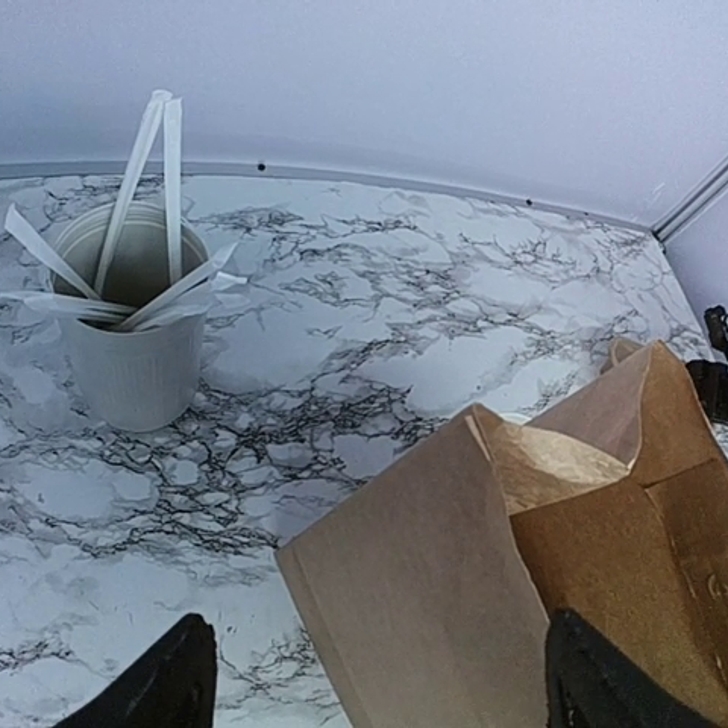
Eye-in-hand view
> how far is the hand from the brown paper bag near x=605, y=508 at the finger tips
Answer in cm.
Approximately 13.5 centimeters
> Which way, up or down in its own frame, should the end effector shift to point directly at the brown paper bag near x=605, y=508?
Down
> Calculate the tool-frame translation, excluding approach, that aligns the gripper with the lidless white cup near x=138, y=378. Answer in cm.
15.6 centimeters left, 4.5 centimeters down
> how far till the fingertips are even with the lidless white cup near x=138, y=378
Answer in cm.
Approximately 21.8 centimeters
